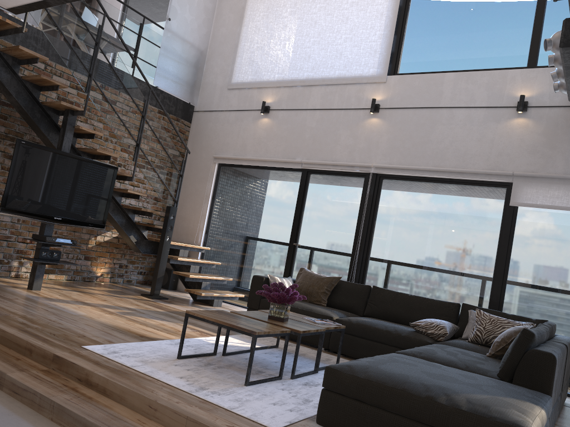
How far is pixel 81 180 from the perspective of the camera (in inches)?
214

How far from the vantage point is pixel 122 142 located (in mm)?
5822

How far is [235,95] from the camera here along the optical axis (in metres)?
7.58

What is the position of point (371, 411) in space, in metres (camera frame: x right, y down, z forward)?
(0.43, 0.94, 2.43)

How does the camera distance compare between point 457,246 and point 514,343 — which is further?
point 457,246

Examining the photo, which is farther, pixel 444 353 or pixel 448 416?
pixel 444 353

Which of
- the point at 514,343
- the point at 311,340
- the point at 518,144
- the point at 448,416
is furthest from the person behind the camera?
the point at 518,144

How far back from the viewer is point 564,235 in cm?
499

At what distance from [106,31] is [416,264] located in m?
5.08

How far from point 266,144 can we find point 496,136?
3.09 m

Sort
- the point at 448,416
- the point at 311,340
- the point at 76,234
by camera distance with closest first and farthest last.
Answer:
the point at 448,416
the point at 311,340
the point at 76,234

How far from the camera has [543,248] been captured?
5.08 m

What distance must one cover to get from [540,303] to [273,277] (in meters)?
2.75

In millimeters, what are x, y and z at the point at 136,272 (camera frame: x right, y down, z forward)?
(-2243, 779, 7435)

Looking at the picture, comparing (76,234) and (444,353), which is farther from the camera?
(76,234)

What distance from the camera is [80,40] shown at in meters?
5.24

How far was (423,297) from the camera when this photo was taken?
514 centimetres

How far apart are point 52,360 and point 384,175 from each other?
4.28 m

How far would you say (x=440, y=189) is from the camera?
18.8 ft

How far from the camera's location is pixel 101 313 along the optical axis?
15.4 feet

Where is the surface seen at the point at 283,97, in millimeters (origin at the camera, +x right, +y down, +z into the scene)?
(-28, -1782, 7080)

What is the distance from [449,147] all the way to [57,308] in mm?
4458

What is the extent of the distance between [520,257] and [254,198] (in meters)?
3.60
